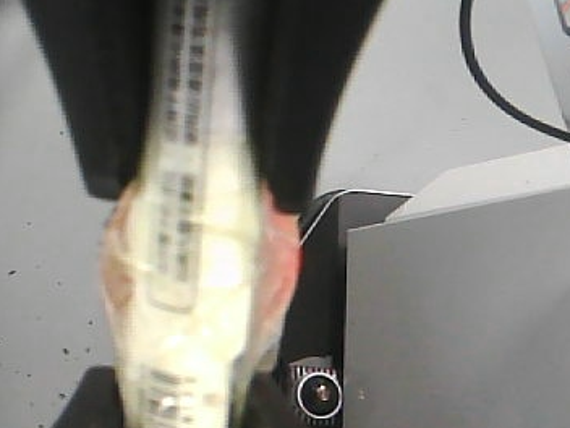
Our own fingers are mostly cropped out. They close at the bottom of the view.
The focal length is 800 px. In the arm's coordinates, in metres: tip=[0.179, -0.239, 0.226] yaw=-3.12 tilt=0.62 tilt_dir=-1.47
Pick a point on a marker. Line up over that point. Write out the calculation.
Marker: at (187, 248)
Spot straight below the gripper: (174, 426)
Offset right in the picture ~ 0.001 m
Offset up in the picture ~ 0.019 m
Picture right, in the arm's axes = (cos(yaw), sin(yaw)) = (cos(-3.12), sin(-3.12)) = (-1.000, -0.022)
Picture up, in the arm's axes = (-sin(yaw), cos(yaw)) = (0.022, -1.000)
Move = offset right * picture right + offset up * picture up = 0.001 * (-1.000, -0.022) + 0.019 * (0.022, -1.000) = (-0.001, -0.019) m
Goal = tip + move = (0.179, -0.239) + (-0.001, -0.019) = (0.178, -0.258) m
Distance to move = sqrt((-0.001)**2 + (-0.019)**2) = 0.019 m
Lined up before the move (within 0.02 m)? 0.019 < 0.02, so yes
